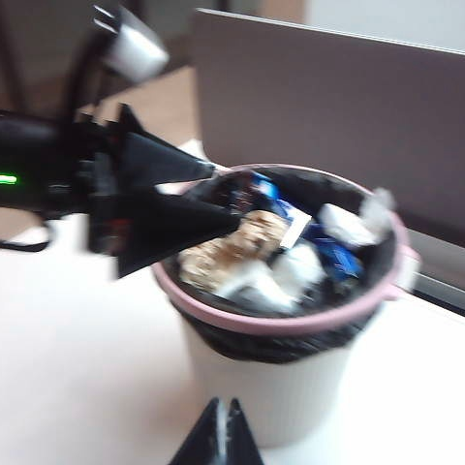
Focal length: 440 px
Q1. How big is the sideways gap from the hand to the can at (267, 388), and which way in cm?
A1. Just about 0.9 centimeters right.

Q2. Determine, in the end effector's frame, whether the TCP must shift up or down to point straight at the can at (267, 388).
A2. For pointing at the can at (267, 388), the required vertical shift in the end effector's frame is down.

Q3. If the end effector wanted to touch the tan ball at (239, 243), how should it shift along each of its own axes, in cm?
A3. It's 1.9 centimeters left, 14.1 centimeters down and 27.8 centimeters forward in the gripper's frame.

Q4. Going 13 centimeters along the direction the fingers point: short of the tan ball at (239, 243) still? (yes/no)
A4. yes

